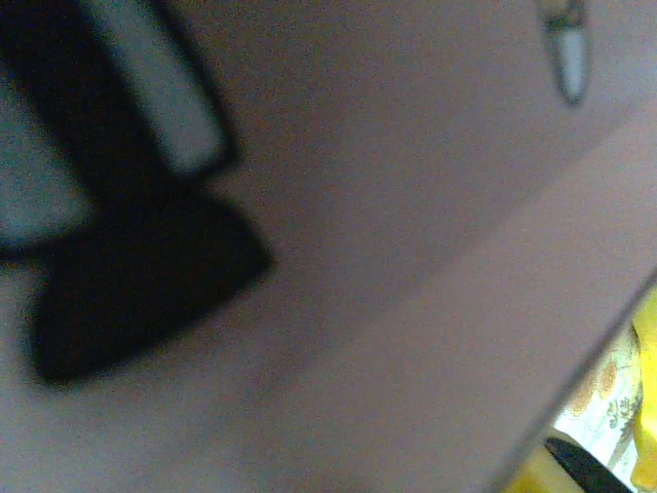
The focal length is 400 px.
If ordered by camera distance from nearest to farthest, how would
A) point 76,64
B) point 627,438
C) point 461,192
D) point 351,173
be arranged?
point 76,64 < point 351,173 < point 461,192 < point 627,438

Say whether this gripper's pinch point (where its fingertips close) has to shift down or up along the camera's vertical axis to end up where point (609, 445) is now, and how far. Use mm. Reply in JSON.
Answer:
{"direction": "down", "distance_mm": 111}

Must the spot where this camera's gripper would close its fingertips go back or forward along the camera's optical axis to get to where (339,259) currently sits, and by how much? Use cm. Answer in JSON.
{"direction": "forward", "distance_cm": 2.7}

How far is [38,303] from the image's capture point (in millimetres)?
81

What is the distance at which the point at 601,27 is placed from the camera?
0.632ft

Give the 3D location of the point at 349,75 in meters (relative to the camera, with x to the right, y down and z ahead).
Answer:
(0.005, -0.049, 0.114)

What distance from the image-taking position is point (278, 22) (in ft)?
0.330

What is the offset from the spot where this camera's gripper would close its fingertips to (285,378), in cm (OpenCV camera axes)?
(-1.5, 0.3, 2.1)

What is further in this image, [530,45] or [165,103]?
[530,45]

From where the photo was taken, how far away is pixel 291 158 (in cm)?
10.7

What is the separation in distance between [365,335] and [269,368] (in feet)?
0.111

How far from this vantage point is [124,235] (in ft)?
0.287

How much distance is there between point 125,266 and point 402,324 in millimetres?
88

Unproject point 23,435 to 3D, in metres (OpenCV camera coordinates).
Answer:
(-0.064, 0.039, 0.082)

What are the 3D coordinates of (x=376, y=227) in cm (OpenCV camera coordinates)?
(1.4, -0.6, 12.7)

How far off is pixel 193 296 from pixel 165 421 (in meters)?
0.032

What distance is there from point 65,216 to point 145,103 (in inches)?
1.15

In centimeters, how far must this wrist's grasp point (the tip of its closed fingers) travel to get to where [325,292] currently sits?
3.3

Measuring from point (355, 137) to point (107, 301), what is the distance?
0.078 metres

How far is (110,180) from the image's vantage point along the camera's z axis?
3.34 inches

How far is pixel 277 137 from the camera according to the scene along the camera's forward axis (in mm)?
104

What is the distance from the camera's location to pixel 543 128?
178 millimetres

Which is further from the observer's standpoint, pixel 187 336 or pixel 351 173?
pixel 351 173

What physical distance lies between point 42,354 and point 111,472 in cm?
3.3

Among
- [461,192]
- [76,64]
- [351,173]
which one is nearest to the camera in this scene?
[76,64]

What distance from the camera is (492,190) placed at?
159 millimetres

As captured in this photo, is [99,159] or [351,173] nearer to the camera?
[99,159]
